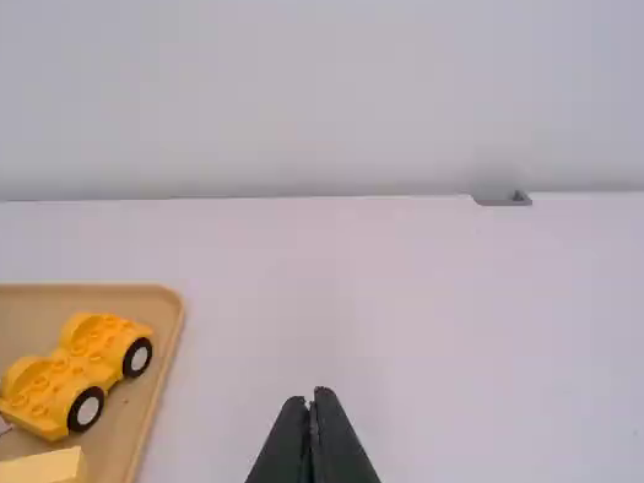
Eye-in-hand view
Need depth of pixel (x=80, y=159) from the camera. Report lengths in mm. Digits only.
552
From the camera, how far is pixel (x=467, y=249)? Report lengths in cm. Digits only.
48.2
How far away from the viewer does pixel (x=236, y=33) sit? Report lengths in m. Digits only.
0.493
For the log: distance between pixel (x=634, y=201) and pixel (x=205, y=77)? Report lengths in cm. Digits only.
51.7
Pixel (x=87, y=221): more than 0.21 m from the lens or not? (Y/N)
Y
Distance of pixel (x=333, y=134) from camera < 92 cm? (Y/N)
Y
